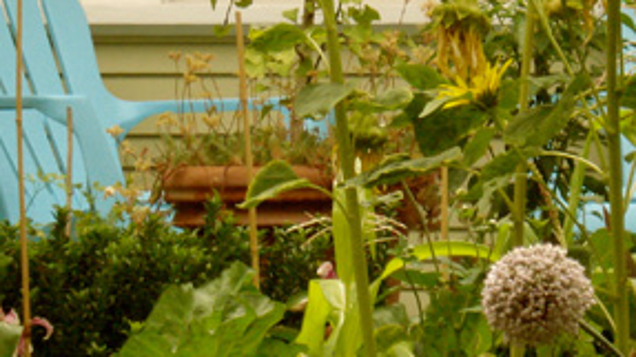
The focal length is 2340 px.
- 3D dist the dried flower head @ (537, 293) to the surface at (196, 335): 2.0 ft
- the surface at (196, 335) distance from lens: 10.6 ft
- the dried flower head @ (537, 293) depth: 9.3 ft
- lens-to-surface at (453, 41) distance: 10.4 ft
